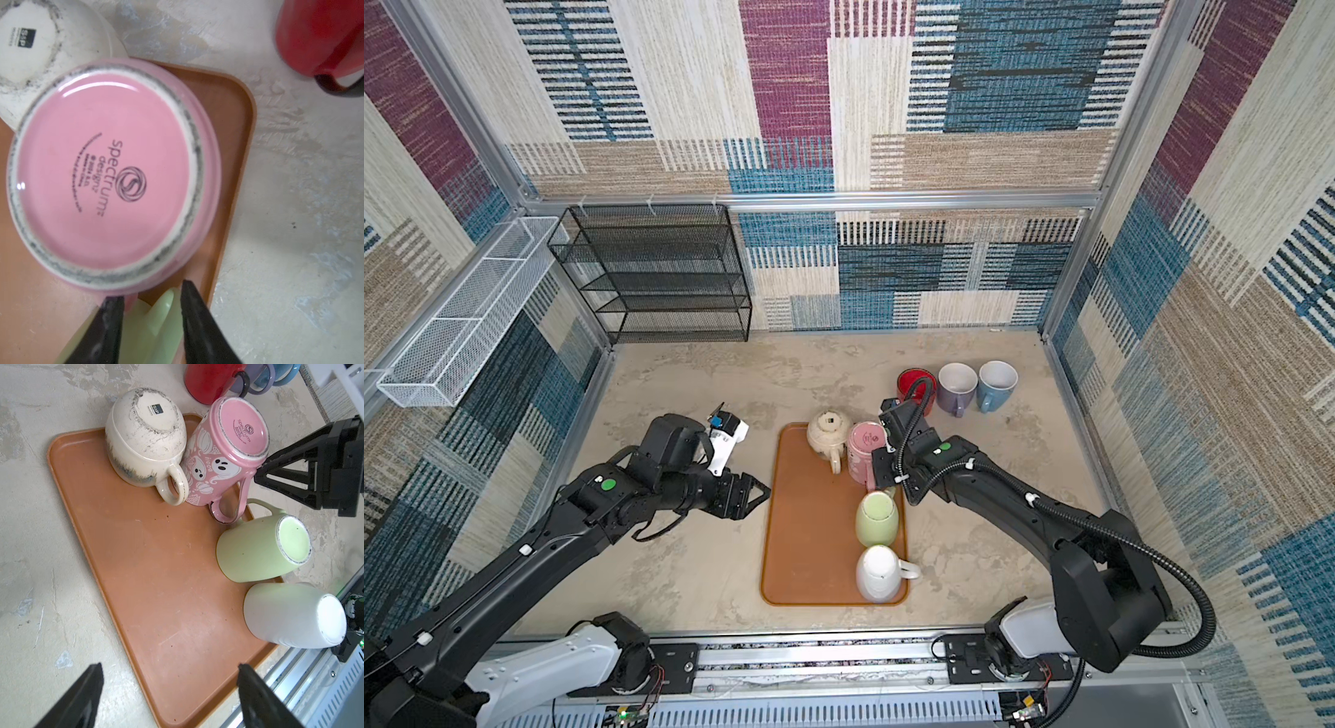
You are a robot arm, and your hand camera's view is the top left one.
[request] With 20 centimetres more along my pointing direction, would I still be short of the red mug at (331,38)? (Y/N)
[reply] N
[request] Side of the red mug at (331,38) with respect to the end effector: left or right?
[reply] I'm going with right.
